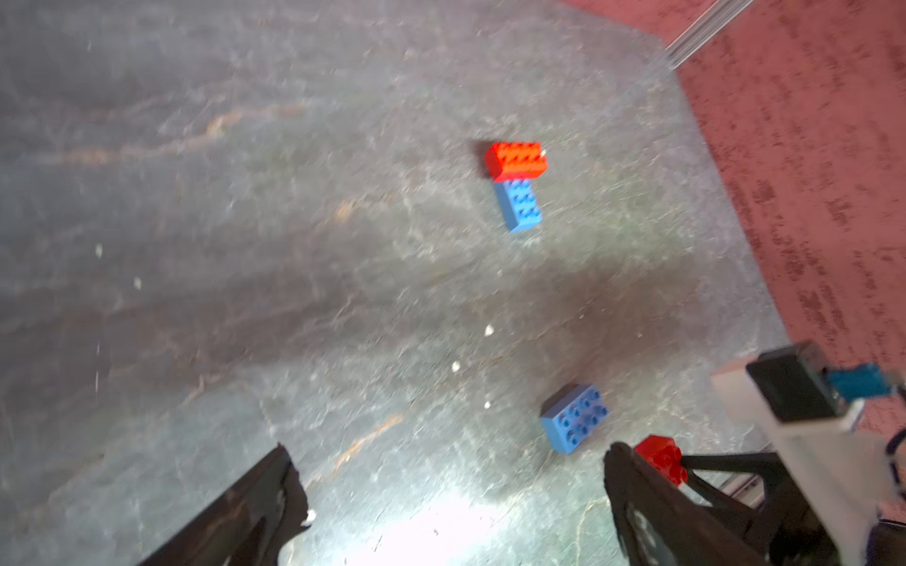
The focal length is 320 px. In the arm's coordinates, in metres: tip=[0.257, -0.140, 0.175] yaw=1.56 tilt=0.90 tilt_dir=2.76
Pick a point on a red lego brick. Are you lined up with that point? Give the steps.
Red lego brick: at (514, 160)
Where the gripper would land, going straight down: (357, 425)
Offset right in the image ≈ 0.131 m
Offset up in the image ≈ 0.237 m
Image right, in the arm's axes = (cos(yaw), sin(yaw)) = (cos(1.56), sin(1.56)) = (0.011, 1.000)
Image up, in the arm's axes = (-sin(yaw), cos(yaw)) = (-1.000, 0.011)
Move = offset right * image right + offset up * image up = 0.131 * (0.011, 1.000) + 0.237 * (-1.000, 0.011) = (-0.236, 0.134) m
New position = tip + move = (0.257, -0.140) + (-0.236, 0.134) = (0.021, -0.006) m
Distance to move = sqrt((-0.236)^2 + 0.134^2) = 0.271 m
Lined up (within 0.02 m)? 0.271 >= 0.02, so no
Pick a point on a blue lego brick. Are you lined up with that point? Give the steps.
Blue lego brick: at (574, 417)
Where the gripper would land, going straight down: (357, 425)
Offset right in the image ≈ 0.192 m
Offset up in the image ≈ 0.002 m
Image right, in the arm's axes = (cos(yaw), sin(yaw)) = (cos(1.56), sin(1.56)) = (0.011, 1.000)
Image up, in the arm's axes = (-sin(yaw), cos(yaw)) = (-1.000, 0.011)
Move = offset right * image right + offset up * image up = 0.192 * (0.011, 1.000) + 0.002 * (-1.000, 0.011) = (0.000, 0.192) m
New position = tip + move = (0.257, -0.140) + (0.000, 0.192) = (0.257, 0.052) m
Distance to move = sqrt(0.000^2 + 0.192^2) = 0.192 m
Lined up (within 0.02 m)? 0.192 >= 0.02, so no
